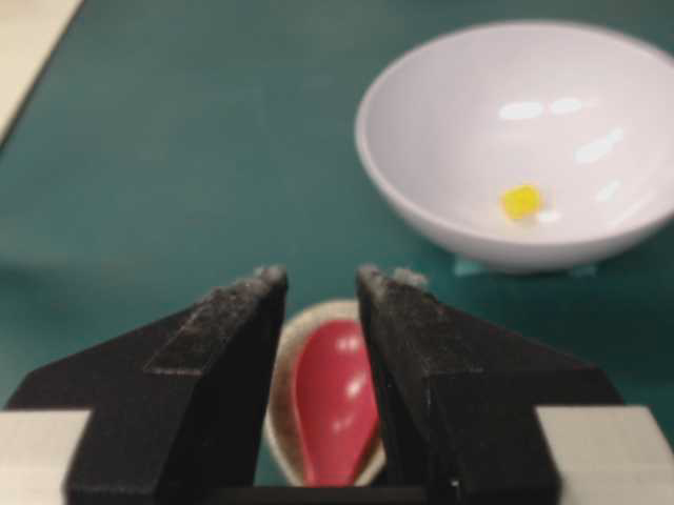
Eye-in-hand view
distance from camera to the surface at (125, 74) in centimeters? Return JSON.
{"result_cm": 49.8}
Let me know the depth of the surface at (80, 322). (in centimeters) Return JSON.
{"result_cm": 34.6}
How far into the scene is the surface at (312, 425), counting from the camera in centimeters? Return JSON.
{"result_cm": 26.7}
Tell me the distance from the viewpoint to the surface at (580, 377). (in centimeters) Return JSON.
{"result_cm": 9.0}
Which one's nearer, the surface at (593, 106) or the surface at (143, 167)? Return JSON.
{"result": "surface at (593, 106)"}
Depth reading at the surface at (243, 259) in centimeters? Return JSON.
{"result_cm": 36.3}
